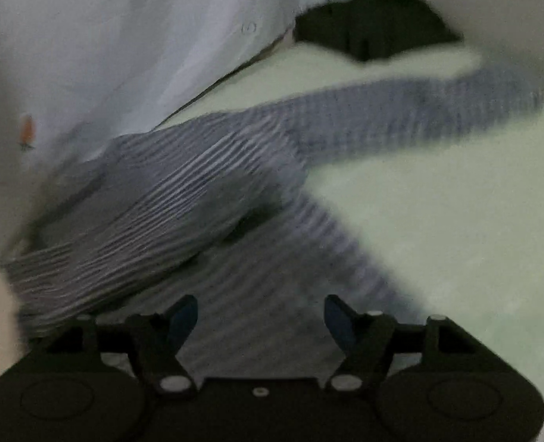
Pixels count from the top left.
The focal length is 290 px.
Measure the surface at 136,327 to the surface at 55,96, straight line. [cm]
47.1
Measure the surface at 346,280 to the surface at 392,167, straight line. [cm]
12.6
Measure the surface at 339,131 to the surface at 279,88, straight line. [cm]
18.5
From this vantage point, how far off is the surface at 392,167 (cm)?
26.4
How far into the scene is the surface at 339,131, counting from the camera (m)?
0.304
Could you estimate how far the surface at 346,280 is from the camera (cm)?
21.3
